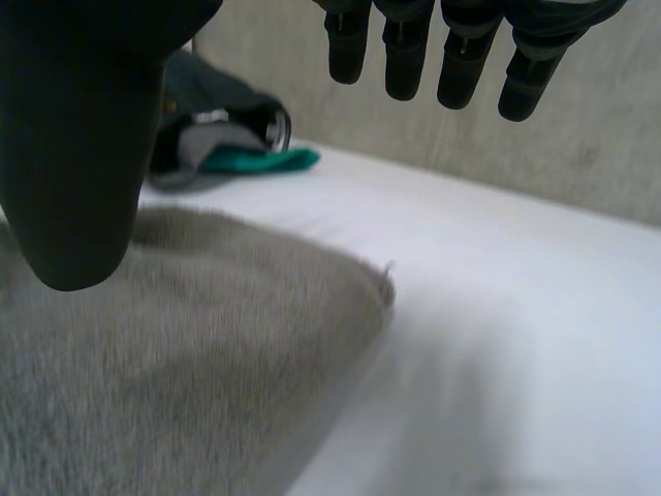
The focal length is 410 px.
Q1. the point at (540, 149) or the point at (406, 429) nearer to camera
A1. the point at (406, 429)

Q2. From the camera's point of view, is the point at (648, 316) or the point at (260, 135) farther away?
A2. the point at (260, 135)

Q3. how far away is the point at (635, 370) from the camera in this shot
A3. approx. 25.6 cm

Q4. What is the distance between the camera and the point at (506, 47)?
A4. approx. 56.2 cm

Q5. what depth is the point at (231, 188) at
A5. approx. 48.6 cm

